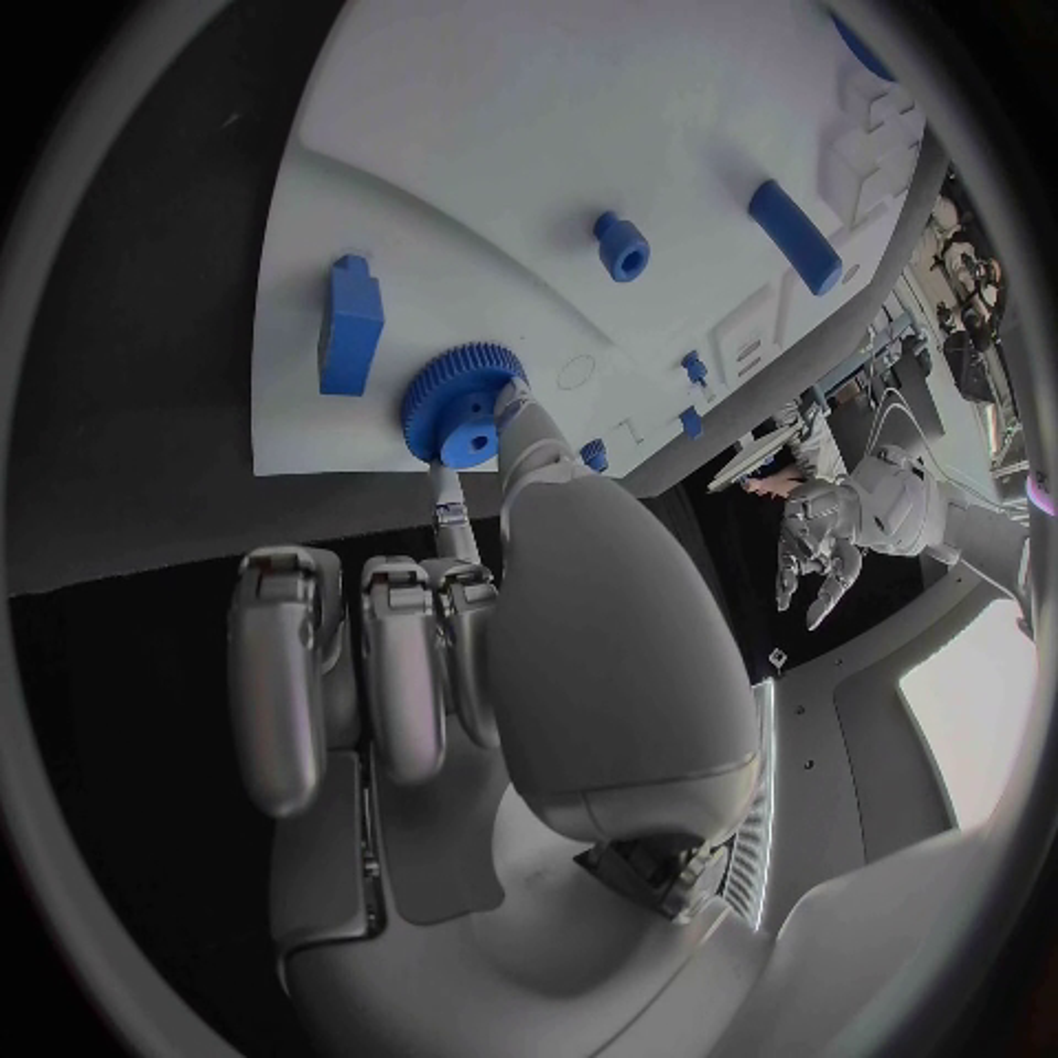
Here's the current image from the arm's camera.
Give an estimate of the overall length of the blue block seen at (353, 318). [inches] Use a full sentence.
The length of the blue block seen at (353, 318) is about 1.2 in.
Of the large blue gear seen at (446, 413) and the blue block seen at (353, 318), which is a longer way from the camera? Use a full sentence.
Between the large blue gear seen at (446, 413) and the blue block seen at (353, 318), the greater distance from the camera belongs to the large blue gear.
